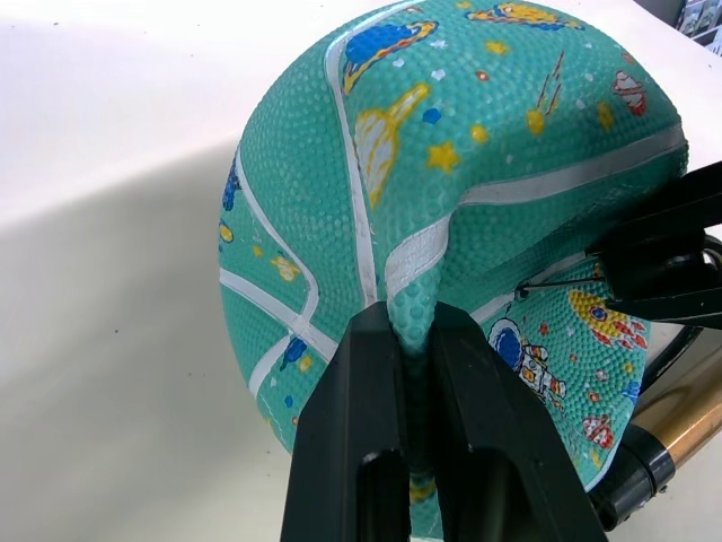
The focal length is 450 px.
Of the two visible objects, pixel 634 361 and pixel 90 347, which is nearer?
pixel 634 361

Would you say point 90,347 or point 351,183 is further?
point 90,347

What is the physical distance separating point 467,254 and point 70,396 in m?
0.175

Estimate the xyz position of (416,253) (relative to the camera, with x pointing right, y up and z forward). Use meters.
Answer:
(0.009, 0.002, 0.076)

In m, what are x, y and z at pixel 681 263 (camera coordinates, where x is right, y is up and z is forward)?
(0.098, 0.000, 0.135)

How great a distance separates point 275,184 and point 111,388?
13.1cm

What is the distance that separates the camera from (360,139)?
0.086 meters

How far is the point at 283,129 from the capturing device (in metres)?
0.108

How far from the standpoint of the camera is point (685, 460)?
0.198 m

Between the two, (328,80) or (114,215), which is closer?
(328,80)

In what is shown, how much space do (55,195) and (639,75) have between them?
0.256 metres

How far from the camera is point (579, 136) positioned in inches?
3.82

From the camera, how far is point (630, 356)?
0.151 meters

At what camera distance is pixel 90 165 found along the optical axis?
241 mm

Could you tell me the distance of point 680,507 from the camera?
0.204 m

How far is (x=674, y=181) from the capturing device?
0.435 ft

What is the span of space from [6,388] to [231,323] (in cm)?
11.3

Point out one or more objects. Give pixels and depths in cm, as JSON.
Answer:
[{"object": "teal ball", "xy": [452, 171], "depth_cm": 7.6}]
